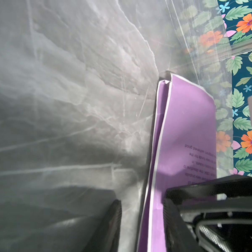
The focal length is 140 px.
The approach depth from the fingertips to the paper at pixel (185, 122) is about 7 cm.
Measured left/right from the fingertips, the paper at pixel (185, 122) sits 4 cm right.
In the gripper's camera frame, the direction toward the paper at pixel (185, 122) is up.
